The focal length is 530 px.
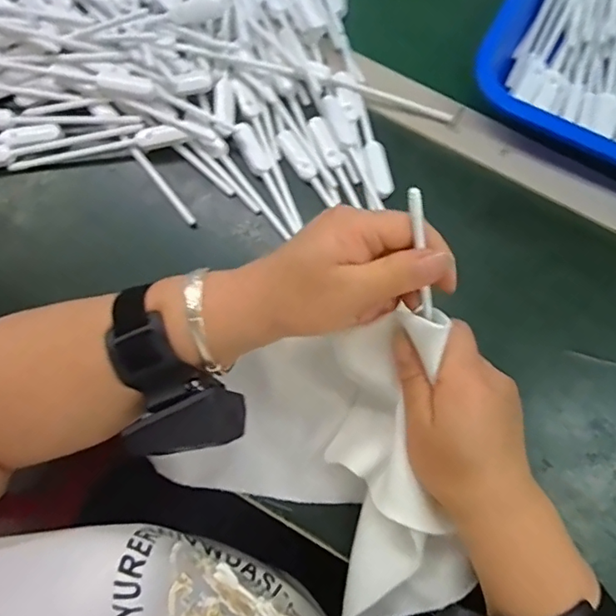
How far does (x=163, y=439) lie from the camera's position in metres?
0.312

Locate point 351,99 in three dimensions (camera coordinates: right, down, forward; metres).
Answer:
(0.035, -0.162, 0.411)

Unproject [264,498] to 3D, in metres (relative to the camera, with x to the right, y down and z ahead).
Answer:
(-0.027, 0.124, 0.348)

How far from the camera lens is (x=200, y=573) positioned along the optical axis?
12.15 inches

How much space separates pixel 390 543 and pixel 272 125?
0.309 meters

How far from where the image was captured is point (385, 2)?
56.2 cm

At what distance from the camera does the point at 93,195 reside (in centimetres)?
41.9

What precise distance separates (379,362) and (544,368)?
0.153m

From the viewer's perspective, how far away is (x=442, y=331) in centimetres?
27.6

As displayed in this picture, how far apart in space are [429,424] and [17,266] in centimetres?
32.1

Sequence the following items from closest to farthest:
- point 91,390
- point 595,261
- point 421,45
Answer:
point 91,390 → point 595,261 → point 421,45

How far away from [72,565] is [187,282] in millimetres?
152

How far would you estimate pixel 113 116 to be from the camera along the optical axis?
415mm

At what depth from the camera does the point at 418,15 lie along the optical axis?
574 millimetres

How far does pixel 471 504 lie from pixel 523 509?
0.027 metres

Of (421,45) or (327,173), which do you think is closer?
(327,173)

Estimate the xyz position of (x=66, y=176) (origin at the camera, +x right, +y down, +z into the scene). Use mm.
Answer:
(-185, -102, 425)

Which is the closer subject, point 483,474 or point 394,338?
point 483,474

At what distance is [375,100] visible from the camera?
1.353 feet

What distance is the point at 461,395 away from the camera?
27.5 centimetres

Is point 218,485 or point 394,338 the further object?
point 218,485

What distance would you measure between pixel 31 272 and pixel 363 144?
266 millimetres

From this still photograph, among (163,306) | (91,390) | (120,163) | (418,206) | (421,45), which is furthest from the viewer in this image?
(421,45)
